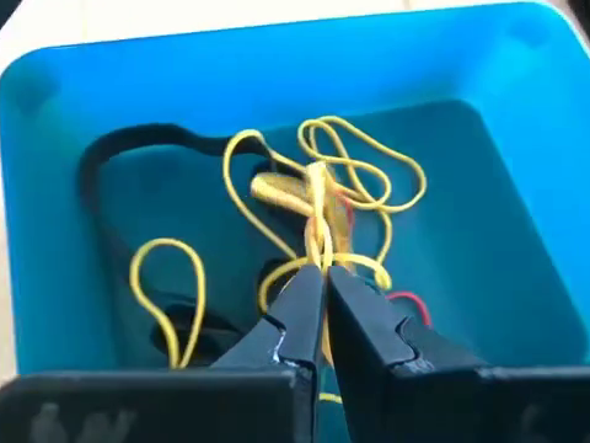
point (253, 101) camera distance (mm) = 204
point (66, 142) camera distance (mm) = 174
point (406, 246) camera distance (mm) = 214
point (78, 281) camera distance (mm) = 158
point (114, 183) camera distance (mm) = 199
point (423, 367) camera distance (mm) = 58
